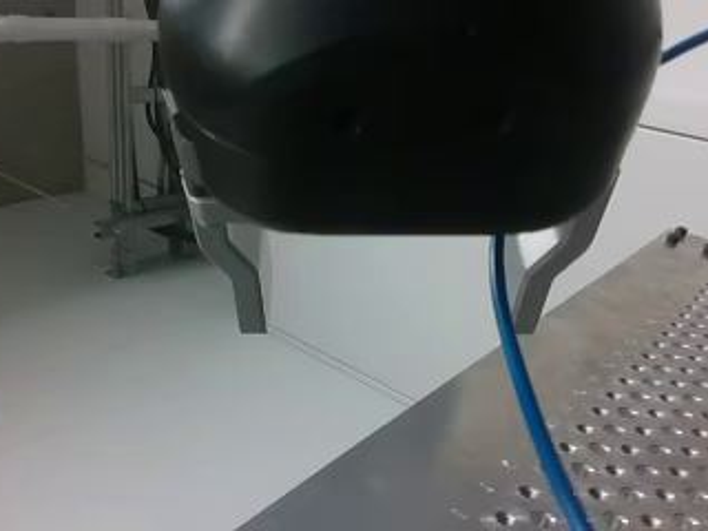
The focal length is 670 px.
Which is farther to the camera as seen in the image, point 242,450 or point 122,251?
point 122,251

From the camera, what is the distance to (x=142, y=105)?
183.1cm

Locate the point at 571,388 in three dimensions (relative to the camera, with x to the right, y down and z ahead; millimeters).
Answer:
(108, 61, 334)

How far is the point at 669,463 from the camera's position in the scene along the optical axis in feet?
0.939

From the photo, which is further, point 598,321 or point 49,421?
point 49,421

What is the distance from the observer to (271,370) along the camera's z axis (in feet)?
5.048

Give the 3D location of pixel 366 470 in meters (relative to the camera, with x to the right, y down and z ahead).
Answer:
(0.005, 0.078, 0.254)

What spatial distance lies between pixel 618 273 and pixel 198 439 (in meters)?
0.988

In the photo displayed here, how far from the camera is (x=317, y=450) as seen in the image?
130.3 cm

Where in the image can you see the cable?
(512, 332)

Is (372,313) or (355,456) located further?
(372,313)

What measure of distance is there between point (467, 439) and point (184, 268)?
179.1 cm

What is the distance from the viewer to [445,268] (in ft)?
4.355

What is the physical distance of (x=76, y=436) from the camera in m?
1.245

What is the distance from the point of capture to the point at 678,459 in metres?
0.289

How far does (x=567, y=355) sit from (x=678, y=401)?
57 millimetres

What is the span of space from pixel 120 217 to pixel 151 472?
84.8 centimetres

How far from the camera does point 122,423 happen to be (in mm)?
1298
